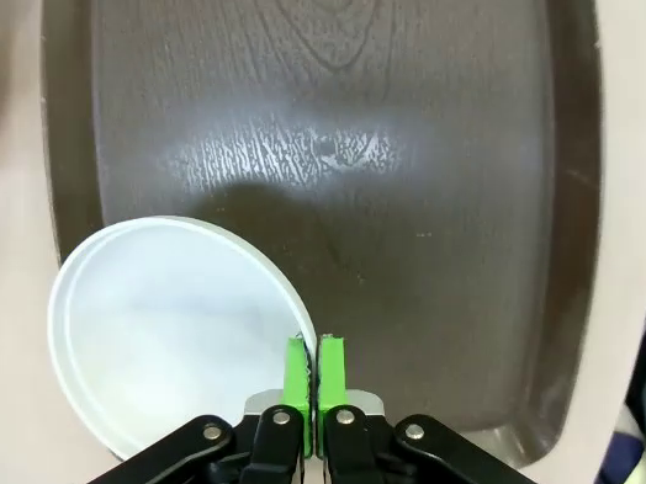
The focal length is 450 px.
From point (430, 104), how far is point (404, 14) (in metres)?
0.048

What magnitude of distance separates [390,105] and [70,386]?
203mm

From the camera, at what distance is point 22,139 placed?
0.732ft

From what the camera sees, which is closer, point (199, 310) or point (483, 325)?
point (199, 310)

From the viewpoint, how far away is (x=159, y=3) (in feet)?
0.663

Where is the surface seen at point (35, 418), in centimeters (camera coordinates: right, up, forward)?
(-21.8, -13.4, 27.3)

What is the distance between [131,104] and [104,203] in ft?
0.188

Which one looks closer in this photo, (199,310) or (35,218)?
(199,310)

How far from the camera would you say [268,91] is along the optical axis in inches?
8.40

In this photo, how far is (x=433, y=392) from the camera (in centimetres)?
25.4

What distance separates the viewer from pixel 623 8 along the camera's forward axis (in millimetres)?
199

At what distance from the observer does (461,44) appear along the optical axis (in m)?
0.207

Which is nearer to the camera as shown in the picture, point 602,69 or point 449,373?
point 602,69

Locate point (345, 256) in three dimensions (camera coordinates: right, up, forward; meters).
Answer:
(0.012, -0.008, 0.233)

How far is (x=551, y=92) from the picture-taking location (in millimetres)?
211

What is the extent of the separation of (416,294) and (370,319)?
0.093 ft

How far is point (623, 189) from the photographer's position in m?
0.226

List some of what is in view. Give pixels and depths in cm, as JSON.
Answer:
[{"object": "tray", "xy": [402, 127], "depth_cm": 21.7}, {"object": "bowl", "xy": [168, 309], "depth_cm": 17.4}]
